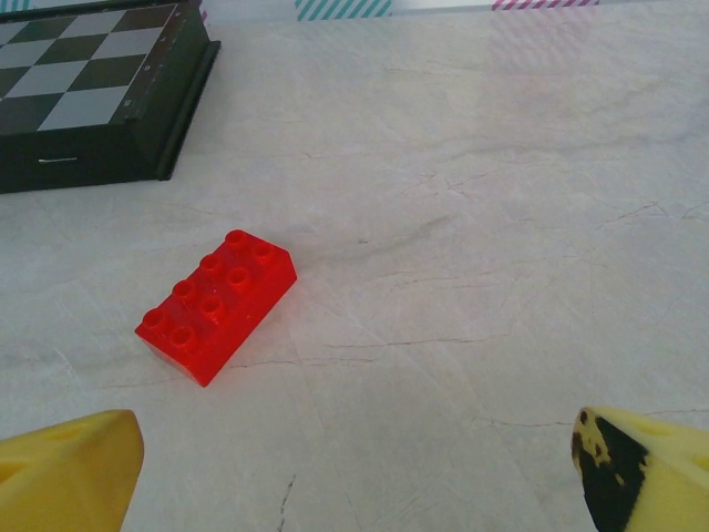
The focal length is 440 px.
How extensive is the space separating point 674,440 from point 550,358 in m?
0.10

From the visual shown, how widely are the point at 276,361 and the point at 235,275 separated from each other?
0.04m

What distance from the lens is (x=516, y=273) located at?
0.19m

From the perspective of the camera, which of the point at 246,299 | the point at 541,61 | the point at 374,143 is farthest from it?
the point at 541,61

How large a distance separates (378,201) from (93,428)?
177 millimetres

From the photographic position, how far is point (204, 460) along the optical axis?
0.16 m

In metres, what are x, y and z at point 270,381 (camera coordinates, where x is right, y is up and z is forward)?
(-0.031, -0.046, 0.173)

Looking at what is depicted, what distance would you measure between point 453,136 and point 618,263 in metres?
0.12

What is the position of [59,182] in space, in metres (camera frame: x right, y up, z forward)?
(-0.176, 0.052, 0.262)

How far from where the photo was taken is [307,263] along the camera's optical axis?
8.28 inches

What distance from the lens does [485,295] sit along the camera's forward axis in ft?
0.62

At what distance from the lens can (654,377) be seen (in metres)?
0.16

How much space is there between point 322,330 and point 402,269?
0.05 metres

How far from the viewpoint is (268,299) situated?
189 mm

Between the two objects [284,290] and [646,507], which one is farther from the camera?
[284,290]

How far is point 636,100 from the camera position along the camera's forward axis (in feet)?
0.87

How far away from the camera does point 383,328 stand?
7.22 inches

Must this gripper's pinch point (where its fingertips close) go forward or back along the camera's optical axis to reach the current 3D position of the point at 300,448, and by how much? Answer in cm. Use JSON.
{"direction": "forward", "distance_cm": 6.4}

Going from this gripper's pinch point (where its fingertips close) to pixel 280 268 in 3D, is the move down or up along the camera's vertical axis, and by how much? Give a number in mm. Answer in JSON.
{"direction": "up", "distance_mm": 35}

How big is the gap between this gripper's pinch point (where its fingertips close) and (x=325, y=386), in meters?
0.08

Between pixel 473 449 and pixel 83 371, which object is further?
pixel 83 371

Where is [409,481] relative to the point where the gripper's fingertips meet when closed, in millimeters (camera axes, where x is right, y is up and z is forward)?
(19, -37, 53)

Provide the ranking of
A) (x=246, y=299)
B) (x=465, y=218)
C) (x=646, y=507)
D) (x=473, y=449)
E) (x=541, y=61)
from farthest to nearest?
(x=541, y=61), (x=465, y=218), (x=246, y=299), (x=473, y=449), (x=646, y=507)

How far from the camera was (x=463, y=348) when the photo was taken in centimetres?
17.4

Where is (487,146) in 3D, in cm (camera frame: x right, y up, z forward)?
(8.0, 7.0, 25.1)

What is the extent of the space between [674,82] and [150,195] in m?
0.33

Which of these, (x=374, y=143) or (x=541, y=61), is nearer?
(x=374, y=143)
